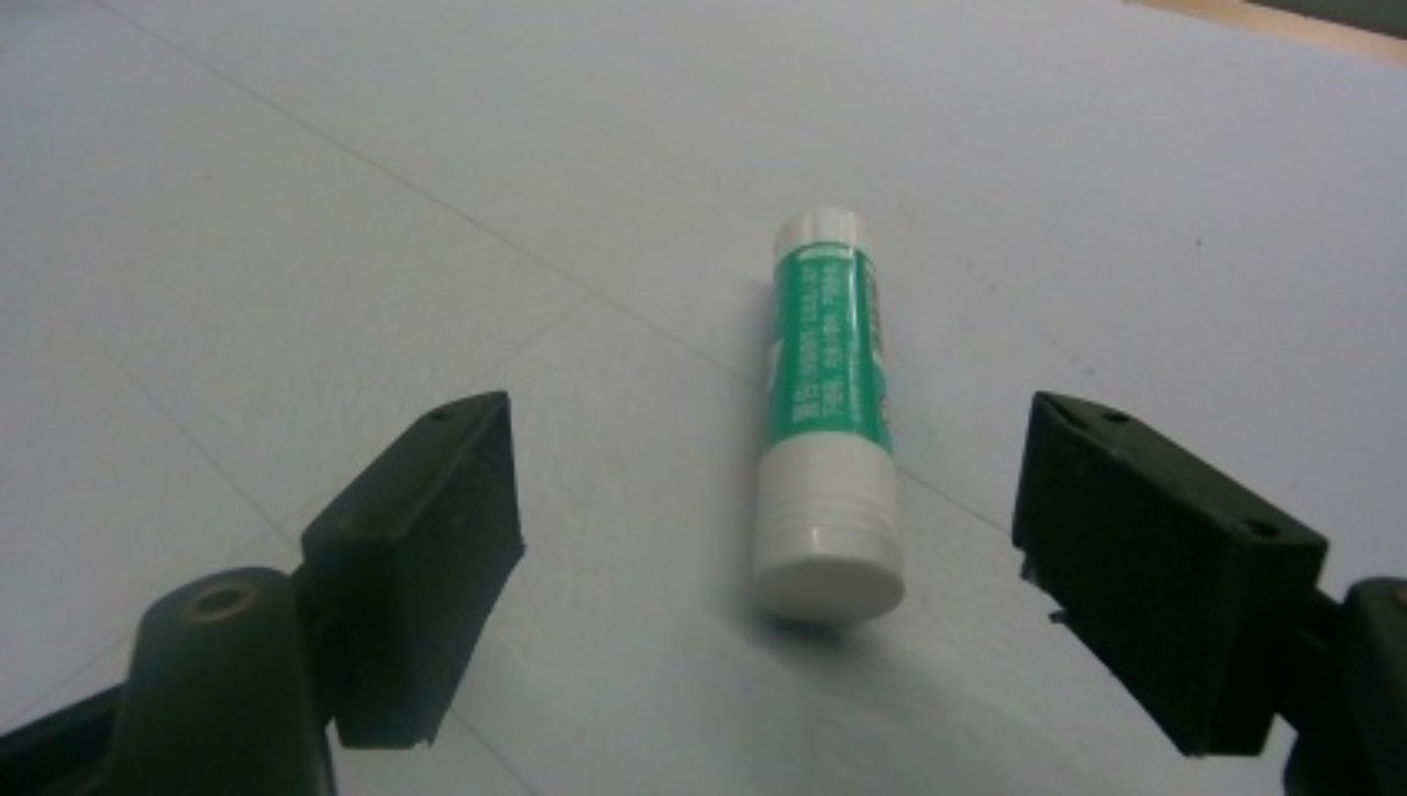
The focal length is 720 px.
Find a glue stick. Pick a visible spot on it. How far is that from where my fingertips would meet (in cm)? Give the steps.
Where the fingertips would meet: at (758, 453), depth: about 11.2 cm
Glue stick: at (827, 562), depth: about 11.9 cm
Ahead = object depth - fingertip depth = 11.9 - 11.2 = 0.7 cm
Right of the fingertips: about 1.2 cm
Down from the fingertips: about 1.9 cm
Straight-line distance = sqrt(ahead^2 + right^2 + down^2) = sqrt(0.7^2 + 1.2^2 + 1.9^2) = 2.4 cm
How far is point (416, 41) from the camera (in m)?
0.291
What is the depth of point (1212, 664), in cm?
6.9
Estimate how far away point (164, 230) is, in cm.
20.8
